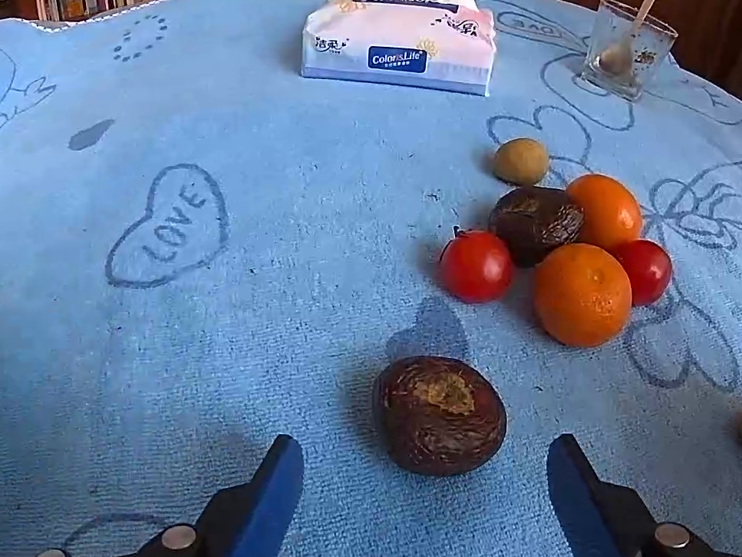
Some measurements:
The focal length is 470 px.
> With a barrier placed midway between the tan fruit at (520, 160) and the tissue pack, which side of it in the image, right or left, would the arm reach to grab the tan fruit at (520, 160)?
right
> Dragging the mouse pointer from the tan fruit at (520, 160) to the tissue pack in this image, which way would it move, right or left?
left
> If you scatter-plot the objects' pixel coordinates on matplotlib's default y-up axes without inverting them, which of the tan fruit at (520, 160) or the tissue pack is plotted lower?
the tissue pack
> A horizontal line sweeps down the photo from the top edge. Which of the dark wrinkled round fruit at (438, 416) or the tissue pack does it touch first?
the tissue pack
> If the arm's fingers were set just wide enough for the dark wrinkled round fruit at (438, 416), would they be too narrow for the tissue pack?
yes
